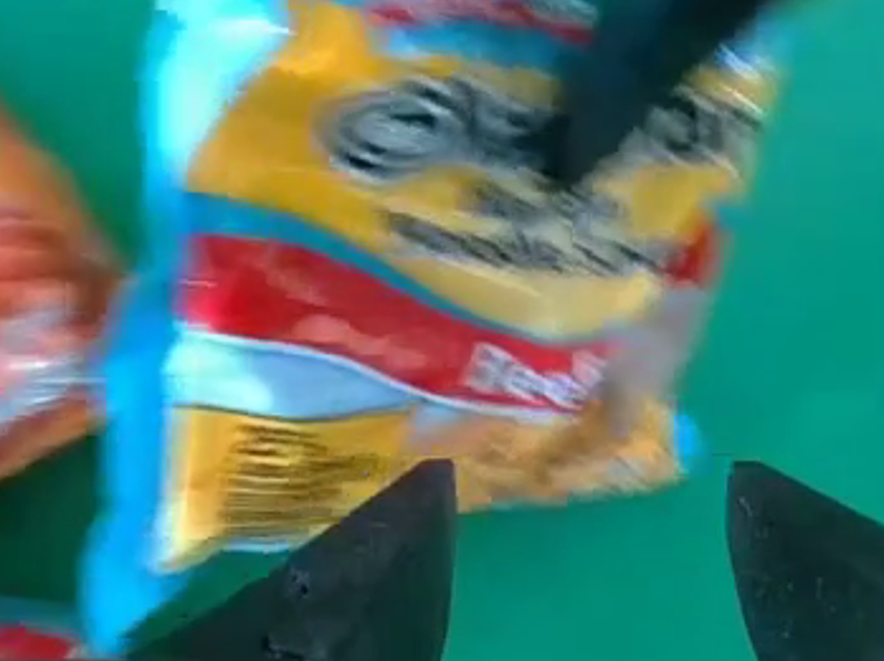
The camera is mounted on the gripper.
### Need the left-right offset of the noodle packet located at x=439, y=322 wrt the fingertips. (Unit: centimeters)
2.3 centimeters to the left

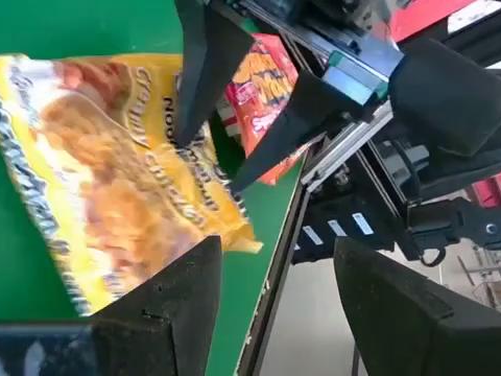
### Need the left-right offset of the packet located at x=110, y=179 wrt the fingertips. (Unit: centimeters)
7.0 centimeters to the left

